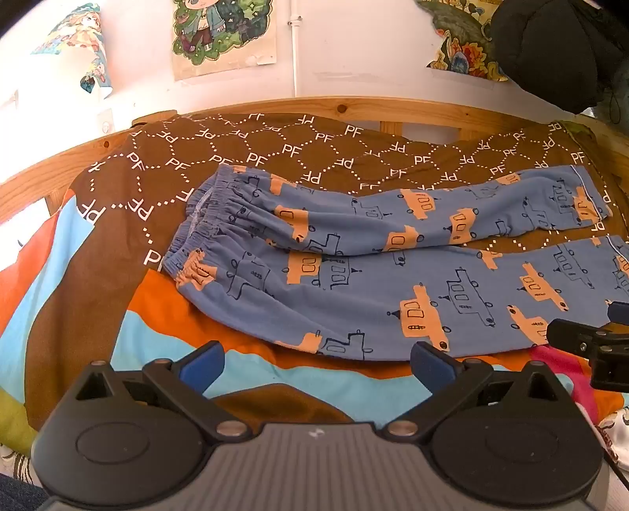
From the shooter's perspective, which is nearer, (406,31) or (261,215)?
(261,215)

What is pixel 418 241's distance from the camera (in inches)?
13.54

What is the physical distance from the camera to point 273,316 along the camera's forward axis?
0.265m

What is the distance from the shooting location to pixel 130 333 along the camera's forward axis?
0.651 ft

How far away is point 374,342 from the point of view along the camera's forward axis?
0.252 meters

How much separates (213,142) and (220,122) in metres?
0.096

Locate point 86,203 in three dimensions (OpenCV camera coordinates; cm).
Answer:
(-24.8, -7.4, 23.3)

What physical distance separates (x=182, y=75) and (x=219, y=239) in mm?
554

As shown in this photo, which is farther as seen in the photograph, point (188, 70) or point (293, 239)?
point (188, 70)

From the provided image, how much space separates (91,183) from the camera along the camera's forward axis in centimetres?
24.8

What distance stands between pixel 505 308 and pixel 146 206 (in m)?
0.431

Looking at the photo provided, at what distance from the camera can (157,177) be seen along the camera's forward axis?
330mm

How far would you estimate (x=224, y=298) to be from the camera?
26.6 cm

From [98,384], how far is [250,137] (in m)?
0.509

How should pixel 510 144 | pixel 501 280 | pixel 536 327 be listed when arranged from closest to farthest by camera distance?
pixel 536 327, pixel 501 280, pixel 510 144

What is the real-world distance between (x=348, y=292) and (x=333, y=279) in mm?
28

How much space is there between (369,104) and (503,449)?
641mm

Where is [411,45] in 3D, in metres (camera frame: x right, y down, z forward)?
(0.221, -0.537, 0.507)

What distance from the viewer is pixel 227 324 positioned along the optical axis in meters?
0.247

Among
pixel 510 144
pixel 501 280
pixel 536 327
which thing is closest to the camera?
pixel 536 327

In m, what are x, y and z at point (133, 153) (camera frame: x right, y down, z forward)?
(-0.246, -0.159, 0.310)

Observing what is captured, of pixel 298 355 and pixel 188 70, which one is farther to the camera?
pixel 188 70

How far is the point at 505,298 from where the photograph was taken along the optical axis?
287 millimetres
